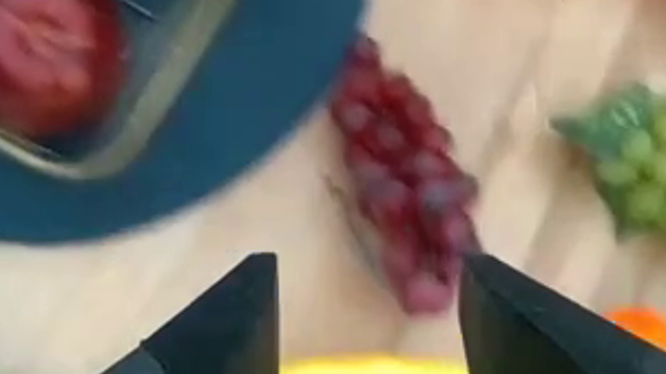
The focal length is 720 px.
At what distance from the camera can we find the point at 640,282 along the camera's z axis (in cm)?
41.7

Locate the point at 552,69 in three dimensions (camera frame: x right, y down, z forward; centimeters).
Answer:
(12.9, -6.9, 42.5)

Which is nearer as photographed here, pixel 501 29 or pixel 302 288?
pixel 302 288

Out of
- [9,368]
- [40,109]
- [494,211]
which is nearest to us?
[40,109]

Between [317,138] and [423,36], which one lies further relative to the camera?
[423,36]

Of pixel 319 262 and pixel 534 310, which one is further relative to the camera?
pixel 319 262

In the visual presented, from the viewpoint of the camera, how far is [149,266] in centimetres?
33.3

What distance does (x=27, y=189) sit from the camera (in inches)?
12.60

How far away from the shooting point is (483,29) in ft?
1.364

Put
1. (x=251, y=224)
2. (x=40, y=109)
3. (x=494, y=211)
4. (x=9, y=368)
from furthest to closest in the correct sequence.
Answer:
1. (x=494, y=211)
2. (x=251, y=224)
3. (x=9, y=368)
4. (x=40, y=109)

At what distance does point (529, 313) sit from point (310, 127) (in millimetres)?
294

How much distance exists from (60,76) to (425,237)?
0.569 feet

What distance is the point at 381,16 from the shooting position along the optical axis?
0.396m

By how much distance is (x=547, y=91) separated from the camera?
1.383 feet

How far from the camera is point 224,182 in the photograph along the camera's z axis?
13.74 inches

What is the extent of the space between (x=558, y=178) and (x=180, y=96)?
216 millimetres

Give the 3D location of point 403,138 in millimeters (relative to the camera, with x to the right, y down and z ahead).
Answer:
(33, -23, 343)

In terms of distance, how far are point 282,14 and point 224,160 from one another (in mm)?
86

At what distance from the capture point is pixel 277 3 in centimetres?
37.6

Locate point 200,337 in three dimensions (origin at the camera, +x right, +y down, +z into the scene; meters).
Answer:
(-0.014, 0.016, 0.075)

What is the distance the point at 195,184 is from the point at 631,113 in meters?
0.234

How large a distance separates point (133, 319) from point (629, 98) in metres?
0.283

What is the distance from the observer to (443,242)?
12.95 inches
